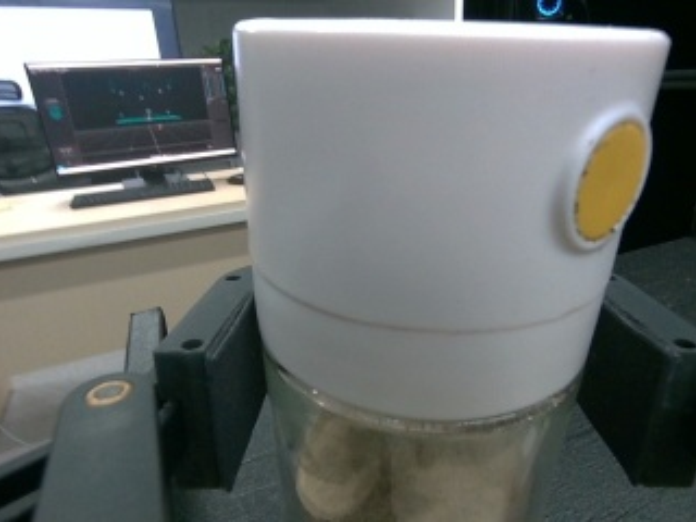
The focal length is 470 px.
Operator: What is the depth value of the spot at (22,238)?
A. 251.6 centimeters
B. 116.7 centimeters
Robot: B. 116.7 centimeters
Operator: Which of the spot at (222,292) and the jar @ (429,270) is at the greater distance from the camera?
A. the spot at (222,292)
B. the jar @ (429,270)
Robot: A. the spot at (222,292)
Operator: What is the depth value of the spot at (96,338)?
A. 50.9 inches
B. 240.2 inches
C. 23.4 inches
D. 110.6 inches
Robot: A. 50.9 inches
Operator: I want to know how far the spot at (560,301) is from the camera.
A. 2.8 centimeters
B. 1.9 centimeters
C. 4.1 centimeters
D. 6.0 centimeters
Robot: D. 6.0 centimeters
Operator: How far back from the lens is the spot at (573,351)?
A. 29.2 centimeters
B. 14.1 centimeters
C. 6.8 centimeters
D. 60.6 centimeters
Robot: C. 6.8 centimeters
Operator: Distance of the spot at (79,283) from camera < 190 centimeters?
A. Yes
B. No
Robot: A. Yes
